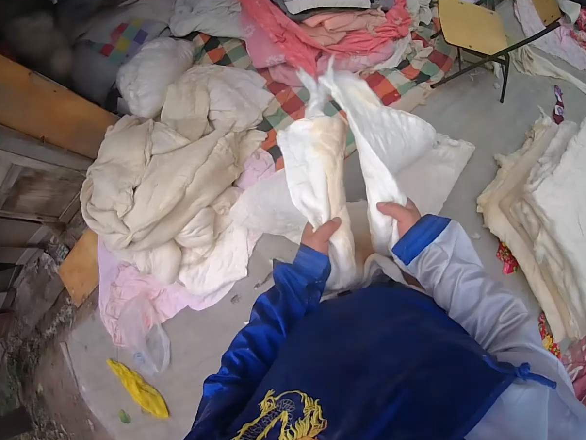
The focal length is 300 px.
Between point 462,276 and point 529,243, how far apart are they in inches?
36.96

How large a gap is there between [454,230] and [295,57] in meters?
1.223

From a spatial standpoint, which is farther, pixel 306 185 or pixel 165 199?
pixel 165 199

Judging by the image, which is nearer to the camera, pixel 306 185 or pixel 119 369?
pixel 306 185

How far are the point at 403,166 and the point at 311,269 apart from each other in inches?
13.49

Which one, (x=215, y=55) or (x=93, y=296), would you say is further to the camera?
(x=93, y=296)

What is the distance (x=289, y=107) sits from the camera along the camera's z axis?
1521 mm

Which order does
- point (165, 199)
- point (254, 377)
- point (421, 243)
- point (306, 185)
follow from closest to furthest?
1. point (254, 377)
2. point (421, 243)
3. point (306, 185)
4. point (165, 199)

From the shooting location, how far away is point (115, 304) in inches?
63.99

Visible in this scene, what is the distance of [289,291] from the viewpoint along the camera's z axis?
1.650 ft

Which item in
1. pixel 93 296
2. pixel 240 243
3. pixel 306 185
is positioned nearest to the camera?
pixel 306 185

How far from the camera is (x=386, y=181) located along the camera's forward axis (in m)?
0.489

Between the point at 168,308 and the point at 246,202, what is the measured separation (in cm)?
84.7

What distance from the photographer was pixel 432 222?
487mm

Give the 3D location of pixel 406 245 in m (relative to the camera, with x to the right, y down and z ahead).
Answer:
(0.193, 0.044, 0.481)

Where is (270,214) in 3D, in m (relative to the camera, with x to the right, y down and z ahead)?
(-0.089, -0.020, 1.166)

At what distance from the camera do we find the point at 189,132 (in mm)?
1413

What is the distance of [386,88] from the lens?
1.385 meters

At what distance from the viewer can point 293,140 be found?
610 mm

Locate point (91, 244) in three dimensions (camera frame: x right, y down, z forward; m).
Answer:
(-1.406, 0.179, 1.727)

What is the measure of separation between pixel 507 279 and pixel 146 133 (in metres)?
1.969

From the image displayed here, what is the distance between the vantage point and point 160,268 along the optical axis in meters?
1.450

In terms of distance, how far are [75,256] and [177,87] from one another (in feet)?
4.703
